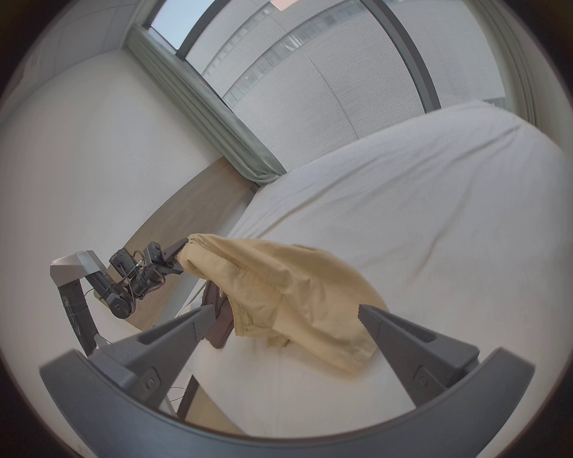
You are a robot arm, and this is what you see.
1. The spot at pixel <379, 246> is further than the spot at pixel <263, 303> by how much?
About 4.9 cm
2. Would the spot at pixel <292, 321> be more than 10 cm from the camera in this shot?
Yes
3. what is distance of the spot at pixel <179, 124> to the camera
About 104.8 cm
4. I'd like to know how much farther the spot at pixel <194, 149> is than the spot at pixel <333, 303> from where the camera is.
About 87.6 cm
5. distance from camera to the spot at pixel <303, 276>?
About 28.2 cm
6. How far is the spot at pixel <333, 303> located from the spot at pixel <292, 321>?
About 8.5 cm
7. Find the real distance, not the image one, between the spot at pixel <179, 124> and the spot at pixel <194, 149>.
About 30.8 cm
